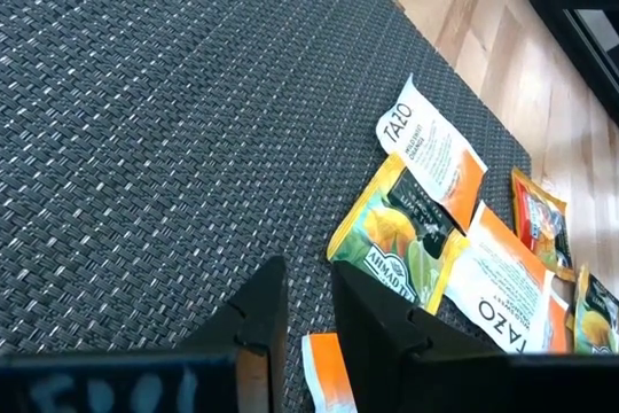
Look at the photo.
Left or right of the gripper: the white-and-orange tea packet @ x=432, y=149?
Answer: right
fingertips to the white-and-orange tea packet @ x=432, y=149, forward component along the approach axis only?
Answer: 11.2 centimeters
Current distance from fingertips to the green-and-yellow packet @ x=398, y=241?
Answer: 7.3 centimeters
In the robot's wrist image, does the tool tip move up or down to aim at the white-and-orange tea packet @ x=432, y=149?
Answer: up
